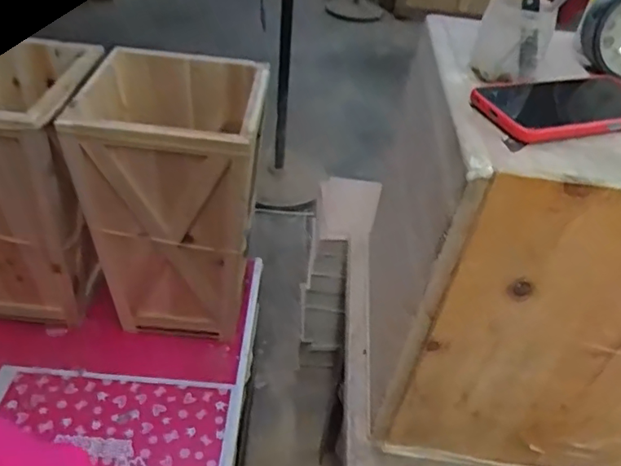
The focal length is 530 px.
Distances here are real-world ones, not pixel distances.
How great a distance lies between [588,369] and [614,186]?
0.199 meters

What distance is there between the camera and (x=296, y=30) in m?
2.570

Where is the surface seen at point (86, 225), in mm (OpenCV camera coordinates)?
(-335, -12, 797)

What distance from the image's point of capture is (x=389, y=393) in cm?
55.1

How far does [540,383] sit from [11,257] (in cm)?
77.4

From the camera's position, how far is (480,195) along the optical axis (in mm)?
376

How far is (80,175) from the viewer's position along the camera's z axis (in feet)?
2.371

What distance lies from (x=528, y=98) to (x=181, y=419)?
0.704 meters

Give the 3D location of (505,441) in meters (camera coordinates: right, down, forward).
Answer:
(0.207, 0.221, 0.565)

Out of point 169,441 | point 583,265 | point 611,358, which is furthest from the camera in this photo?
point 169,441

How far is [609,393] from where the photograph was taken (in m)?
0.497

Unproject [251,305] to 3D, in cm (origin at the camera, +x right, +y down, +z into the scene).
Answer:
(-11.8, 14.4, 106.4)

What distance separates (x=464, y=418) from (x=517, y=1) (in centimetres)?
40.3

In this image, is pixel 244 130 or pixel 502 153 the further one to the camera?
pixel 244 130

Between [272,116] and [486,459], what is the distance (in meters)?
1.450

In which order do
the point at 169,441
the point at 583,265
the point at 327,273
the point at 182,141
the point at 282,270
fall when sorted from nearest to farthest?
the point at 583,265 → the point at 182,141 → the point at 169,441 → the point at 327,273 → the point at 282,270

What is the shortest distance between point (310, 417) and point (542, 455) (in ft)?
2.625

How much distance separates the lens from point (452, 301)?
1.437 feet

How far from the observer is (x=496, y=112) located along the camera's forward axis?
0.424 m

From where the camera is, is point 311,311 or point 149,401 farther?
point 311,311

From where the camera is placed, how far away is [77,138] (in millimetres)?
673

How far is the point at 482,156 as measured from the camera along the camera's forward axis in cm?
38.8

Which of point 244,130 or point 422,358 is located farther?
point 244,130
